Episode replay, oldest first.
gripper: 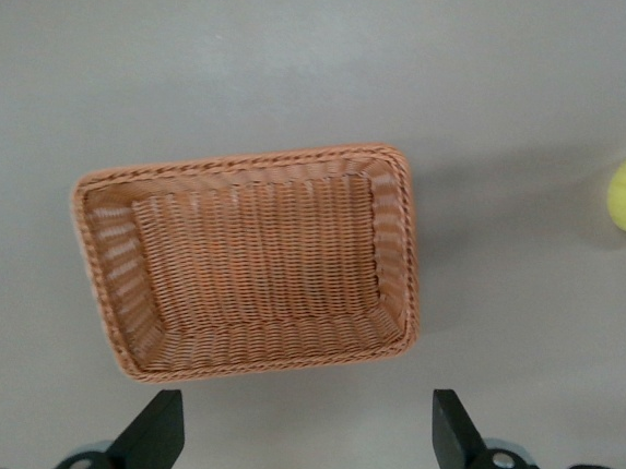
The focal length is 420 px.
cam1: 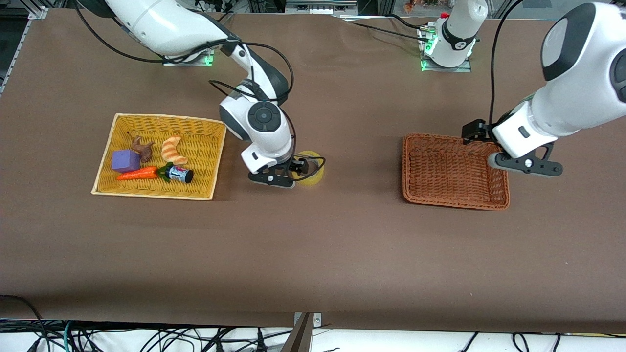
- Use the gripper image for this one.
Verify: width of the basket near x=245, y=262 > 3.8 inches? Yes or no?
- yes
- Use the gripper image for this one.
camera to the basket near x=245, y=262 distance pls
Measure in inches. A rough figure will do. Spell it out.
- twenty inches
